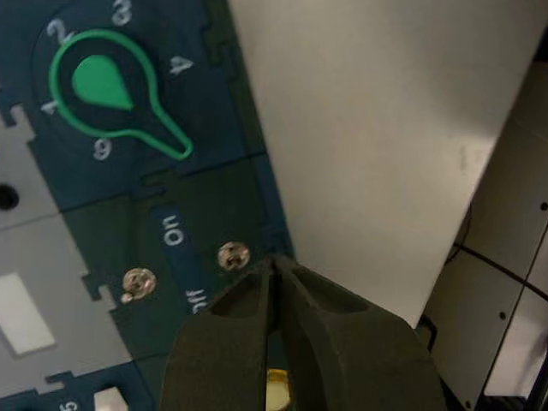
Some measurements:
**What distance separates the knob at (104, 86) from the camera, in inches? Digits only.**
5.7

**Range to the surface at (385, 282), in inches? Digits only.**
13.1

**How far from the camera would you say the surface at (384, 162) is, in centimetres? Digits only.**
29.3

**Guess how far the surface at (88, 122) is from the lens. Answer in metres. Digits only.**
0.152

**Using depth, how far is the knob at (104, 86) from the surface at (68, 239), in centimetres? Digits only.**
8.7

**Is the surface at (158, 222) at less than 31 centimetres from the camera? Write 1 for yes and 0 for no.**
1

